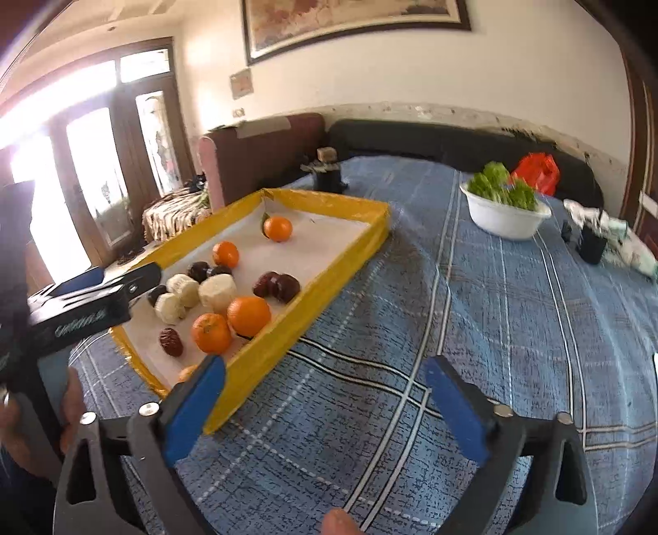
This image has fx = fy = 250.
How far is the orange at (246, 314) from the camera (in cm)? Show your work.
True span ≈ 3.5 cm
Edge pixels: (233, 328), (263, 298)
Span in the image = √((263 - 233)² + (328 - 298)²) = 42 px
Depth = focal length · true span / span in the image = 250 · 3.5 / 42 = 20.8 cm
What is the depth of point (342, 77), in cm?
138.9
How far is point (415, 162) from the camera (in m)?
0.613
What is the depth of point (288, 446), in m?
0.133
